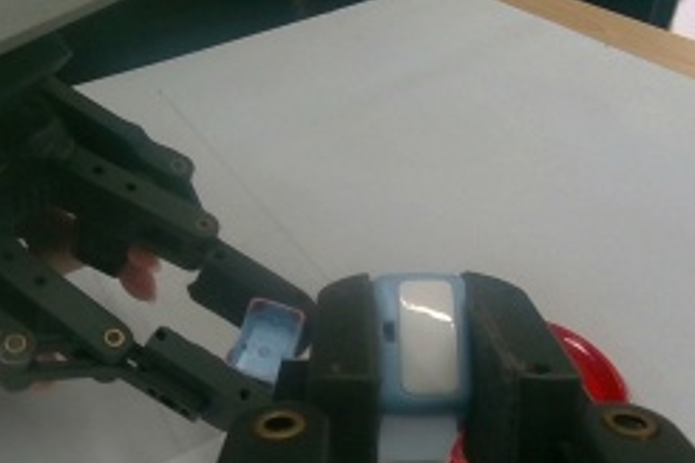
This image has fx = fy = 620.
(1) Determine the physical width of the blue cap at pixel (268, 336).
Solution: 1.7 cm
